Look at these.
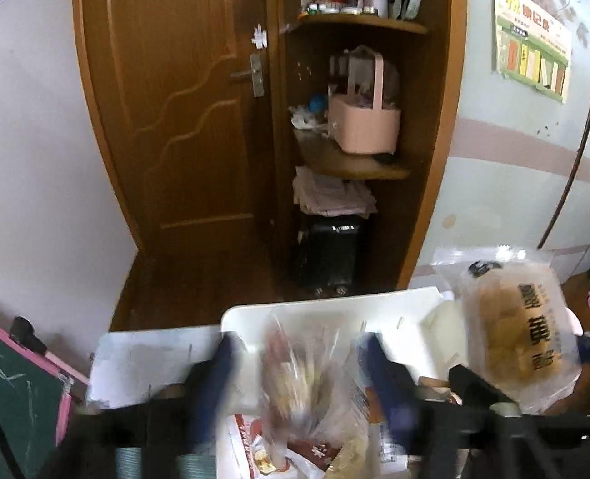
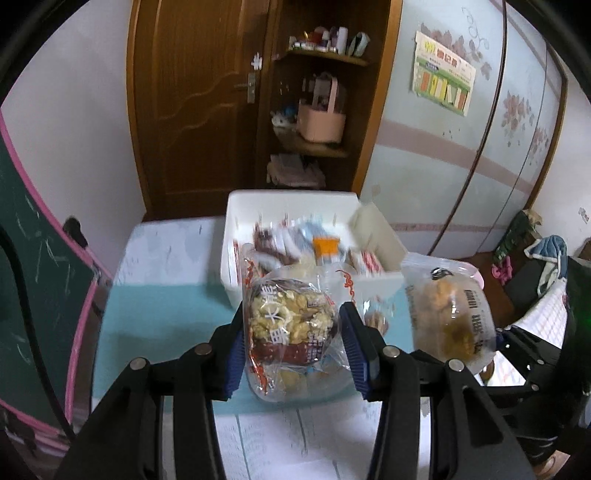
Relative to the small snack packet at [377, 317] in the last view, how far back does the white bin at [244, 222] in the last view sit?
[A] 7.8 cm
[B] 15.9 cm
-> B
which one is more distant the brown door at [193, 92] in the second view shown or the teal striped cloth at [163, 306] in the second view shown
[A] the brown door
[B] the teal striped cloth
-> A
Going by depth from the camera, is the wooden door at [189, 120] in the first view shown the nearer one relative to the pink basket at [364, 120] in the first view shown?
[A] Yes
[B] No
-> B
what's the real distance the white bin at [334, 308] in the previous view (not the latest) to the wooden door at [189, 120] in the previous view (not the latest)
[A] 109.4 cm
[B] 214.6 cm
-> A
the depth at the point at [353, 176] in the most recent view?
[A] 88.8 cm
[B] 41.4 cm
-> A
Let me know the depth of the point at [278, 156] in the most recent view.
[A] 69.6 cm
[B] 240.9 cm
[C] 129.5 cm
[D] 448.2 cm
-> C
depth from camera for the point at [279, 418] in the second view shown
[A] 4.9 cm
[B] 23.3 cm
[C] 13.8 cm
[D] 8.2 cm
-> B
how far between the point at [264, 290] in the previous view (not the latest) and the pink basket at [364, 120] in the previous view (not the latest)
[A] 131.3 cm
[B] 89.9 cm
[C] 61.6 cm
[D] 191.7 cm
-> B
